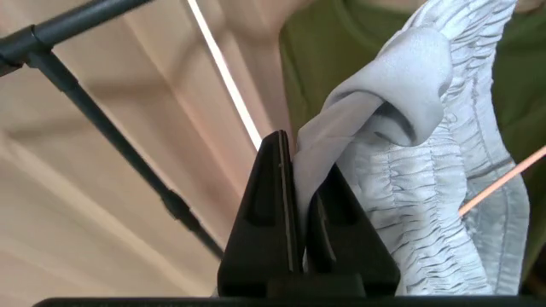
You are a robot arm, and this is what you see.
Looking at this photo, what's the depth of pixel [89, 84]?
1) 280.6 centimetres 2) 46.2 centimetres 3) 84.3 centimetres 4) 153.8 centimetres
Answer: 2)
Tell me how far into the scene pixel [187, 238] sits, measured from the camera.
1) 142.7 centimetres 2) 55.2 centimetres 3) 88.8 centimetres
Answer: 3)
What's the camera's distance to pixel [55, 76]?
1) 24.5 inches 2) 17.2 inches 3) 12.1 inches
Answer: 3)
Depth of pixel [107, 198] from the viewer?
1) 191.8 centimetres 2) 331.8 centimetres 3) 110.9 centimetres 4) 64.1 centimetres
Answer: 4)
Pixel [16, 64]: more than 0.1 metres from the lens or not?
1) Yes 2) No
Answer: 1)
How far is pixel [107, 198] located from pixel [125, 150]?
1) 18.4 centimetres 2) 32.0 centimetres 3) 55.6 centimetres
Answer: 2)
